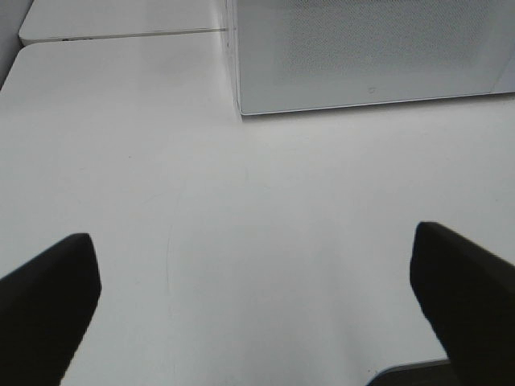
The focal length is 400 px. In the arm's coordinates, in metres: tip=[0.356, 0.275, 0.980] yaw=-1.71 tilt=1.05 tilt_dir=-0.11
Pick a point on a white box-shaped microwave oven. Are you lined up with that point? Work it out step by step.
White box-shaped microwave oven: at (302, 54)
Where the gripper would land if lowered straight down: below the picture
Offset right in the picture ≈ 0.053 m
Offset up in the picture ≈ 0.361 m
Picture right, in the arm's axes = (cos(yaw), sin(yaw)) = (cos(-1.71), sin(-1.71)) = (-0.139, -0.990)
Picture up, in the arm's axes = (-sin(yaw), cos(yaw)) = (0.990, -0.139)
Move = offset right × picture right + offset up × picture up = 0.053 × (-0.139, -0.990) + 0.361 × (0.990, -0.139) = (0.350, -0.103) m
Goal = tip + move = (0.356, 0.275) + (0.350, -0.103) = (0.706, 0.172) m
Distance to move = √(0.350² + (-0.103)²) = 0.365 m
Lined up (within 0.02 m)? 0.365 ≥ 0.02, so no
